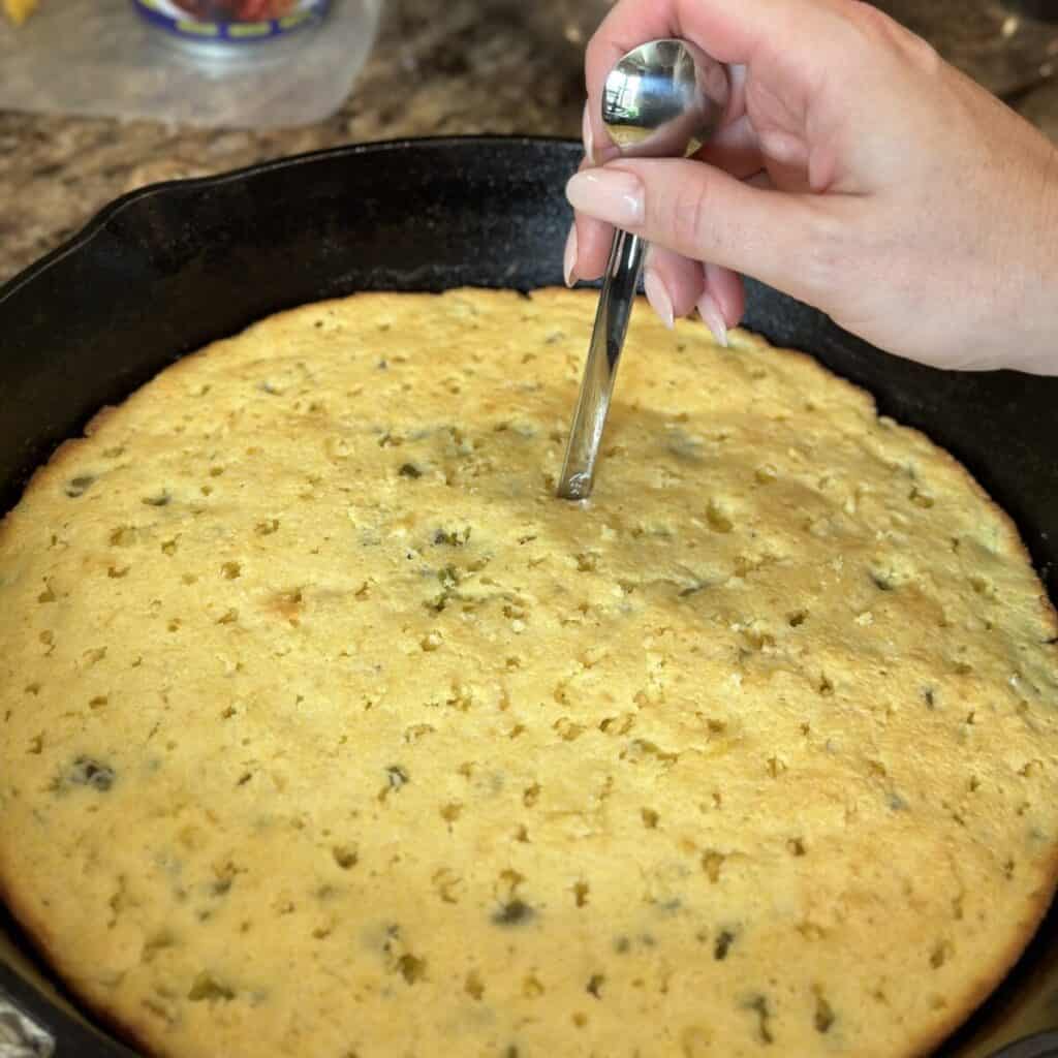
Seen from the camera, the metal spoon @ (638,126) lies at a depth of 0.426 meters.
